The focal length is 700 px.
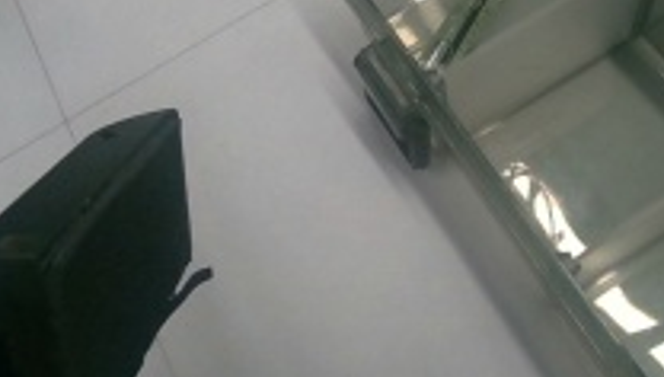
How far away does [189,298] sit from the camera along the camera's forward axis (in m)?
0.19

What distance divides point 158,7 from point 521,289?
144 mm

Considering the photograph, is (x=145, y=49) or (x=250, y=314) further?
(x=145, y=49)

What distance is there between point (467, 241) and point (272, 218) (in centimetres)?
5.3

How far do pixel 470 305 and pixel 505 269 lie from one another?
0.01 metres

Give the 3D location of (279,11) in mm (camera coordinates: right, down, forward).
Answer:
(-16, -56, 215)

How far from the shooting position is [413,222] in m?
0.18

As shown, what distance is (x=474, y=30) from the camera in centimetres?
19.4

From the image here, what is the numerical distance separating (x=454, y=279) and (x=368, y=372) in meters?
0.03

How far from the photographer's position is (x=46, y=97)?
224mm

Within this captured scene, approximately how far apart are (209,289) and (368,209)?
0.155 feet

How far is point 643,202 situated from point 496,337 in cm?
5.1

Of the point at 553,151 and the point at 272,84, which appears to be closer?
the point at 553,151

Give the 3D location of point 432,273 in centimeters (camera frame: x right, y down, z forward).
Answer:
(2.6, 2.1, 17.8)

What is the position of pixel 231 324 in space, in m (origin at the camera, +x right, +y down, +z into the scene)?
(-0.026, 0.035, 0.187)

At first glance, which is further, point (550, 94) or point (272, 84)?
point (272, 84)

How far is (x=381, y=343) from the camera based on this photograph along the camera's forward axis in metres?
0.18

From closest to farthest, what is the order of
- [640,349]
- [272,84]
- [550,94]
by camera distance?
[640,349] < [550,94] < [272,84]

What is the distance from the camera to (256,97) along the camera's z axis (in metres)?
0.21

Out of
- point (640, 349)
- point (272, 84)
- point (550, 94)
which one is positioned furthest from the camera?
point (272, 84)

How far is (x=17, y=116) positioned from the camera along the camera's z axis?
8.82 inches

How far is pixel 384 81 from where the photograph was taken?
0.16 metres

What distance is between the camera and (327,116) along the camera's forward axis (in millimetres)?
200
